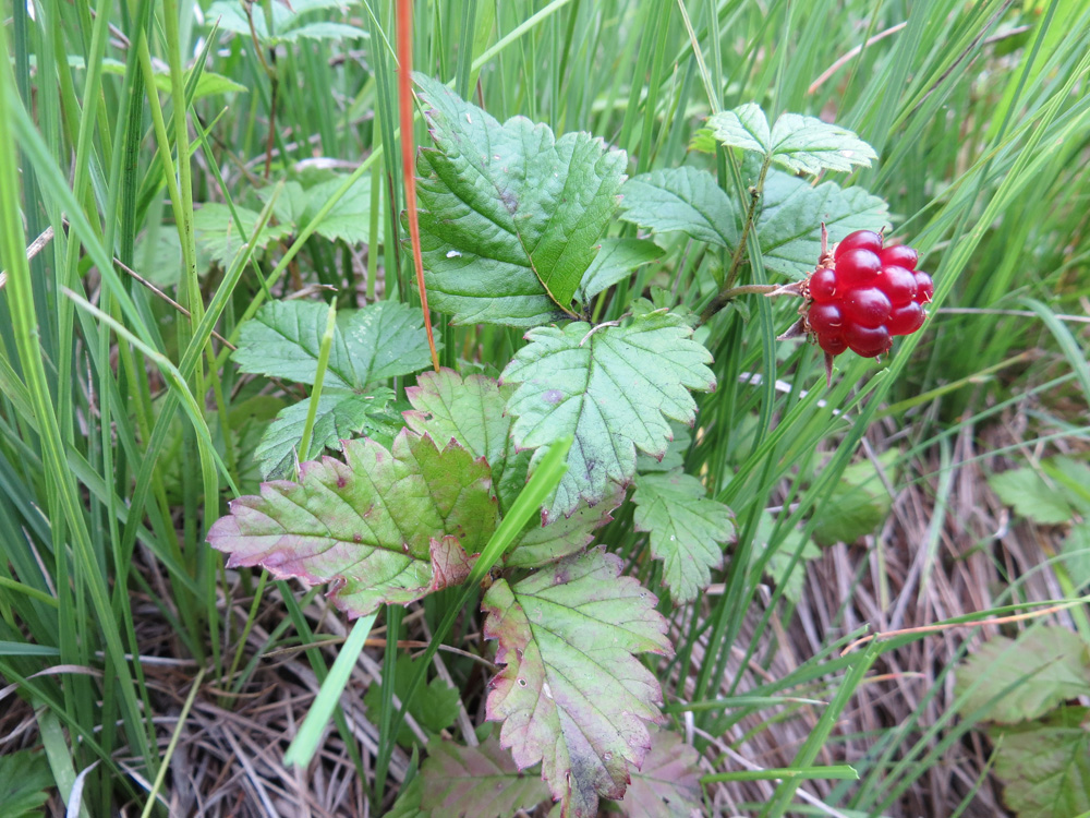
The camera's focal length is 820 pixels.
the pale green leaf near column 367, row 521 camera depth:
8.7 centimetres
the ripe raspberry near column 861, row 296 camera depth:
8.2 centimetres
the point at column 438, row 493 camera depth:
9.0 centimetres
the point at column 644, row 211 camera depth:
10.4 centimetres
the point at column 517, row 622 camera depth:
8.9 centimetres
the point at column 449, row 112 camera depth:
9.3 centimetres
line length the ripe raspberry near column 861, row 296 to the point at column 449, row 112:
4.9 centimetres
